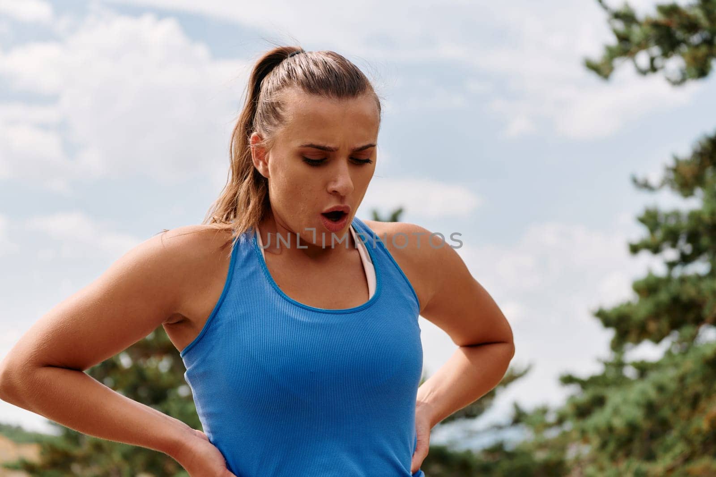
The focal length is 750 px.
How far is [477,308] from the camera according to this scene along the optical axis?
2230 millimetres

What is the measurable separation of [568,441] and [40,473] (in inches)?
303

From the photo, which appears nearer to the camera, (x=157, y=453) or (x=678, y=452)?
(x=678, y=452)

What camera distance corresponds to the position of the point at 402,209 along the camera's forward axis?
8266 mm

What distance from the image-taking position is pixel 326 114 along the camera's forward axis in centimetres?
171

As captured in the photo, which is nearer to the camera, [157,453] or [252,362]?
[252,362]

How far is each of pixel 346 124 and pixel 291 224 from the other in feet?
0.91

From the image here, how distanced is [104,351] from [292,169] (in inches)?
23.2

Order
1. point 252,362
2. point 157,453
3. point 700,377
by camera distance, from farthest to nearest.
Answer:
1. point 157,453
2. point 700,377
3. point 252,362

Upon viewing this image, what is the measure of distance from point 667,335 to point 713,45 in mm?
3312

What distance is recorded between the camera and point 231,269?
1.72 m

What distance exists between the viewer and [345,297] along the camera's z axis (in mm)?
1794

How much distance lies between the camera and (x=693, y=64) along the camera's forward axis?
7.86m

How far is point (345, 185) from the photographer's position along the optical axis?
1.72m

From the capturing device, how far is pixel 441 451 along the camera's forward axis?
10.1 meters

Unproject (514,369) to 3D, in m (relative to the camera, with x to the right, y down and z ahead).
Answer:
(2.31, 1.94, 11.02)

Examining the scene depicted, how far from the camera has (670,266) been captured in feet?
28.9

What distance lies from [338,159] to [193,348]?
0.54m

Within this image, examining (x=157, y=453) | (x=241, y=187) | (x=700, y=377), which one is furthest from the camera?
(x=157, y=453)

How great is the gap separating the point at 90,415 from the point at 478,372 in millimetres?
1140

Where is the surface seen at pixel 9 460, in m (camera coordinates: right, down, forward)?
(-5.40, 3.45, 11.57)

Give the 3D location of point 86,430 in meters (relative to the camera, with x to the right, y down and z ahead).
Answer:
(-0.61, 0.43, 1.69)

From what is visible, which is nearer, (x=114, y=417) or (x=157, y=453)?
(x=114, y=417)
